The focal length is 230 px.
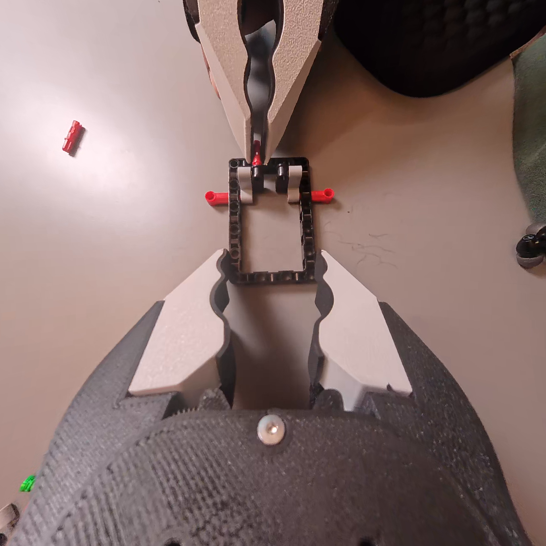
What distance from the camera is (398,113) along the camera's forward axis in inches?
7.08

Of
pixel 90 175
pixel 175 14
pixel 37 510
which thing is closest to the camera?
pixel 37 510

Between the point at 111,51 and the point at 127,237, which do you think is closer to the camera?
the point at 127,237

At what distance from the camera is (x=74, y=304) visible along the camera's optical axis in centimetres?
14.6

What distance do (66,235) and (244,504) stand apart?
187 mm

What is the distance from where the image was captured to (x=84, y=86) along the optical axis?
175 millimetres

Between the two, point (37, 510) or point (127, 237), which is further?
point (127, 237)

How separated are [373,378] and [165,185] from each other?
6.73 inches

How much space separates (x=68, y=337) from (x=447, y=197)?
27.4 centimetres

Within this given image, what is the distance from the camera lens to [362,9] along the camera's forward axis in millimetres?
176

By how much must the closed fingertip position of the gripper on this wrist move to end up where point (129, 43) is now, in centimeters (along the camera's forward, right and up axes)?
(3.1, -11.5, 17.0)

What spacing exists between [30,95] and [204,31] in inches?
6.41

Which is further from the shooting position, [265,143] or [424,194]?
[424,194]

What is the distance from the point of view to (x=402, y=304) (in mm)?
153

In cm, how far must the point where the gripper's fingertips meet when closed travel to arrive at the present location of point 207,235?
4.7

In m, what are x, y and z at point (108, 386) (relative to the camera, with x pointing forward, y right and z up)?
(0.062, -0.044, -0.031)

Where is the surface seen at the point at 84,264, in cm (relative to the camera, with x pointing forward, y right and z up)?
(15.1, -12.4, 0.5)

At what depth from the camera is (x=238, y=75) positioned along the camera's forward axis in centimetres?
11.8

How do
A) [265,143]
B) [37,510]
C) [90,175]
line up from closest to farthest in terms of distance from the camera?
[37,510], [265,143], [90,175]

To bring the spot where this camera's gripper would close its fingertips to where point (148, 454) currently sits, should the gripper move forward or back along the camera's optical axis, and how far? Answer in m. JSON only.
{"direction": "back", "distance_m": 0.106}

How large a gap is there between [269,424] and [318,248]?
123 millimetres

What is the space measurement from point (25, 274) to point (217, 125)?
165 millimetres

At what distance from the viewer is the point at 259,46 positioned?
0.612ft

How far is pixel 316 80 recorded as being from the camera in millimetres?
183

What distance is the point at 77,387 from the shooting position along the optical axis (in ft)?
0.451

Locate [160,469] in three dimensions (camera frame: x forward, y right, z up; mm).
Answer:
(44, -22, -38)

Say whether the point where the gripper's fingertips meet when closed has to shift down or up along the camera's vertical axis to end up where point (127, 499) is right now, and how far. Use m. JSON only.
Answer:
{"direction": "down", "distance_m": 0.055}
